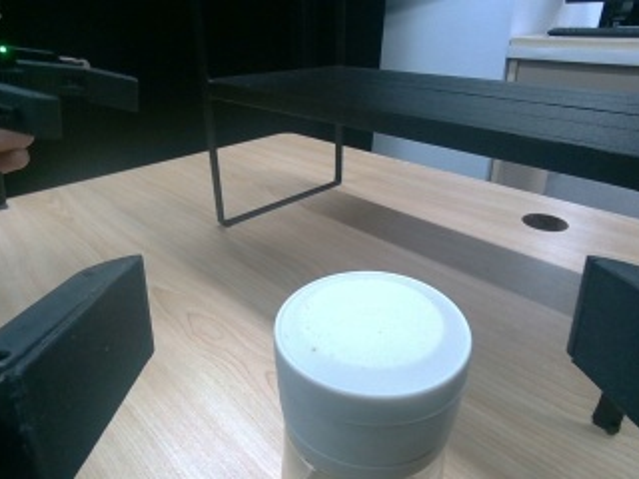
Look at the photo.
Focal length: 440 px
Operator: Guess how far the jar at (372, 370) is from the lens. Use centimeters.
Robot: 10.9 cm
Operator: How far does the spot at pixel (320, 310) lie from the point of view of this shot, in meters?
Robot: 0.130 m
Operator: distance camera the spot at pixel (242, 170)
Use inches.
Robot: 29.6 in
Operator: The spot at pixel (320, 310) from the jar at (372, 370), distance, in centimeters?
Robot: 2.7 cm
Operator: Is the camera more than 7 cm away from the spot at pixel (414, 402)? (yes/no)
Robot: yes
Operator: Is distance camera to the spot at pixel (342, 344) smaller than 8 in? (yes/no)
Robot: yes
